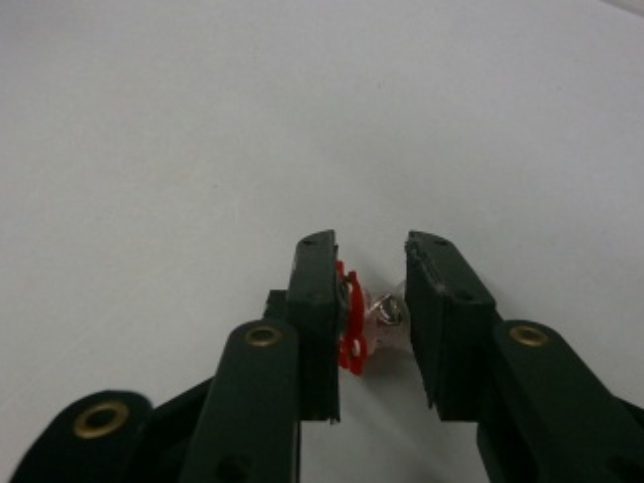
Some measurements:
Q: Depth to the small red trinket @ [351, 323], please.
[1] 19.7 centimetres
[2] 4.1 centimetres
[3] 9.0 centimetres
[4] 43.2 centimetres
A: [3] 9.0 centimetres
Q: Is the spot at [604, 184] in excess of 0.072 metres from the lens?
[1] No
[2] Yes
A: [2] Yes
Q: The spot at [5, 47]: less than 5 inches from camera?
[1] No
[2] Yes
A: [1] No
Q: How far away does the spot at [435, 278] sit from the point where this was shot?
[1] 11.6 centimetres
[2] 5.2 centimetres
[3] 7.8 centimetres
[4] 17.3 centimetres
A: [3] 7.8 centimetres
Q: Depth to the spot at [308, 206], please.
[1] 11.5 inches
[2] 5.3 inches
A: [2] 5.3 inches
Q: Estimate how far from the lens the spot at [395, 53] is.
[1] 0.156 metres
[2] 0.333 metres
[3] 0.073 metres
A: [1] 0.156 metres
